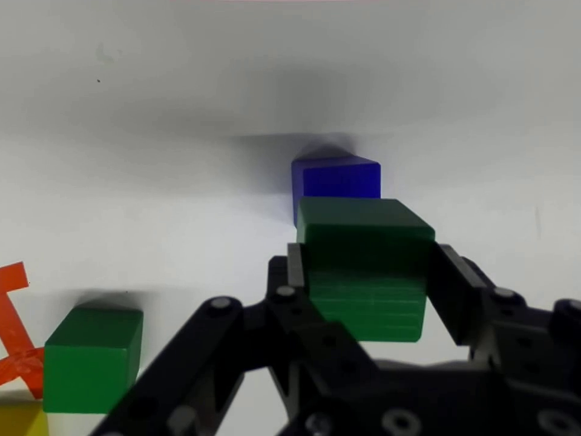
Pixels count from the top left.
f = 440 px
Q1. I'm trying to figure out how much farther back the surface at [198, 283] is than the dark-blue block at [341, 179]. Any idea in cm?
A1. 6 cm

Q2. I'm trying to figure out how much farther back the surface at [313, 45] is than the green block at [365, 302]. Any idea in cm?
A2. 12 cm

Q3. I'm trying to figure out how much farther back the surface at [32, 200] is than the surface at [314, 380]. Any idea in cm?
A3. 20 cm

Q4. I'm trying to figure out how much farther back the surface at [298, 165] is than the surface at [369, 368]. Any idea in cm?
A4. 19 cm

Q5. what is distance of the surface at [431, 87] to the camera
In cm, please.
A5. 31 cm

